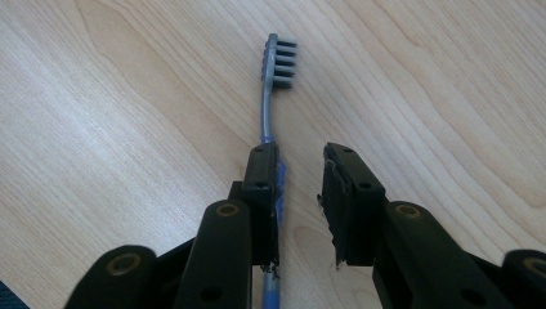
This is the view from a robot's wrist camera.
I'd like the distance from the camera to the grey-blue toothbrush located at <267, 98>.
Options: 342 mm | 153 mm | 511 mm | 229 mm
153 mm

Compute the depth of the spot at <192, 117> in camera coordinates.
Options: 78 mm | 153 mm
153 mm

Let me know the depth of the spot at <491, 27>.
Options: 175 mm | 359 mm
175 mm

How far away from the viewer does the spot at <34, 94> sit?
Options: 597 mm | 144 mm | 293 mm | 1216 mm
144 mm

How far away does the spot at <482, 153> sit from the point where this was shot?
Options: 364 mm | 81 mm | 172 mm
172 mm

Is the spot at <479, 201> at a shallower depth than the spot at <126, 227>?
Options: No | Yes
No

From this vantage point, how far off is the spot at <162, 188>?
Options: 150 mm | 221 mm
150 mm

